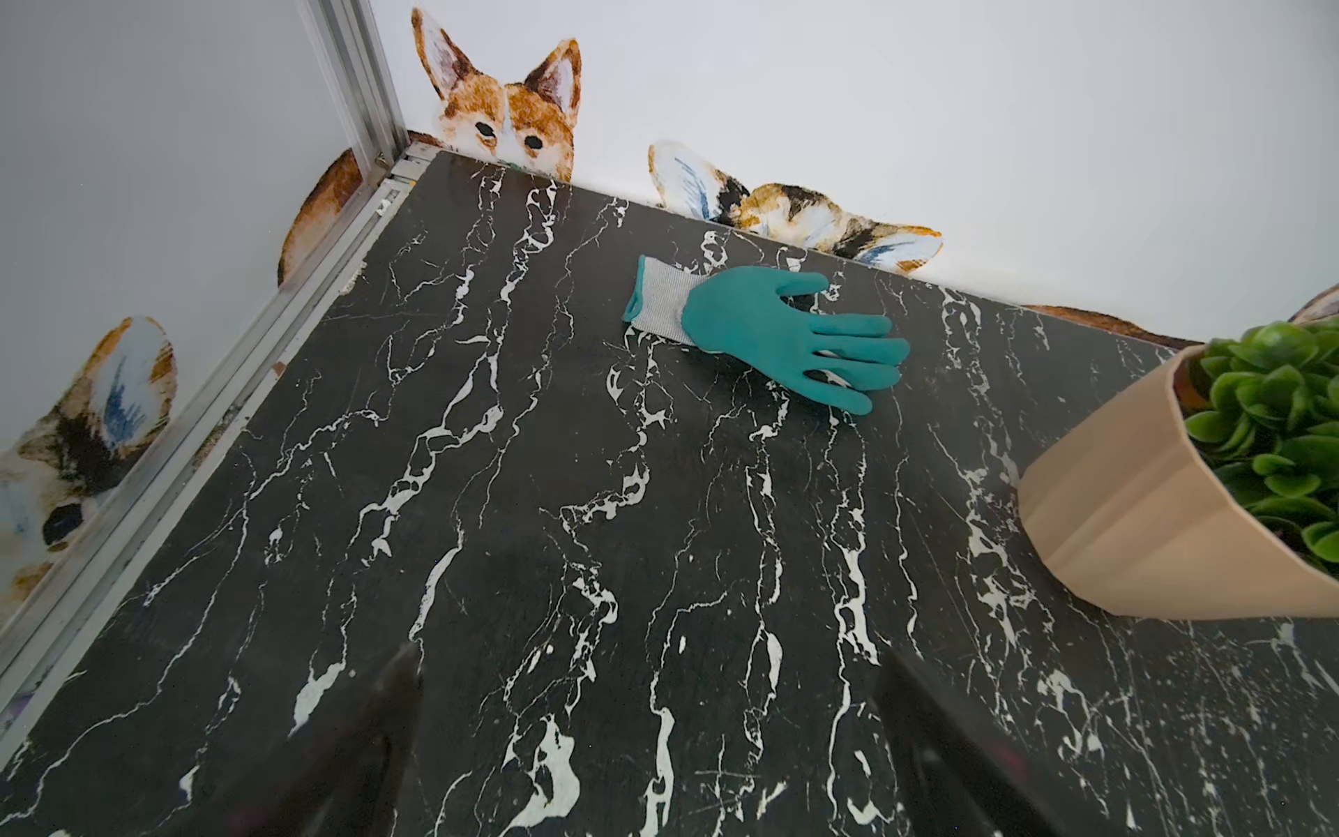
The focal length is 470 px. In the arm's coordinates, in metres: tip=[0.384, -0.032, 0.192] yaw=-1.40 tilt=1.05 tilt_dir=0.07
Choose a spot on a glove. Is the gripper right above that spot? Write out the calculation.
Glove: pixel (727, 312)
Going straight down, the gripper lands at: (596, 707)
Gap right in the image ≈ 0.083 m
Gap up in the image ≈ 0.245 m
Image right, in the arm's axes = (cos(yaw), sin(yaw)) = (cos(-1.40), sin(-1.40)) = (0.170, -0.985)
Image up, in the arm's axes = (-sin(yaw), cos(yaw)) = (0.985, 0.170)
Move = gap right × image right + gap up × image up = 0.083 × (0.170, -0.985) + 0.245 × (0.985, 0.170) = (0.255, -0.040) m
New position = tip + move = (0.384, -0.032) + (0.255, -0.040) = (0.639, -0.072) m
Length of the move = √(0.255² + (-0.040)²) = 0.258 m
Lined up (within 0.02 m)? 0.258 ≥ 0.02, so no
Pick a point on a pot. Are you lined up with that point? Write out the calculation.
Pot: pixel (1137, 527)
Going straight down, the gripper lands at: (596, 707)
Gap right in the image ≈ 0.283 m
Gap up in the image ≈ 0.076 m
Image right, in the arm's axes = (cos(yaw), sin(yaw)) = (cos(-1.40), sin(-1.40)) = (0.170, -0.985)
Image up, in the arm's axes = (-sin(yaw), cos(yaw)) = (0.985, 0.170)
Move = gap right × image right + gap up × image up = 0.283 × (0.170, -0.985) + 0.076 × (0.985, 0.170) = (0.123, -0.266) m
New position = tip + move = (0.384, -0.032) + (0.123, -0.266) = (0.507, -0.298) m
Length of the move = √(0.123² + (-0.266)²) = 0.293 m
Lined up (within 0.02 m)? 0.293 ≥ 0.02, so no
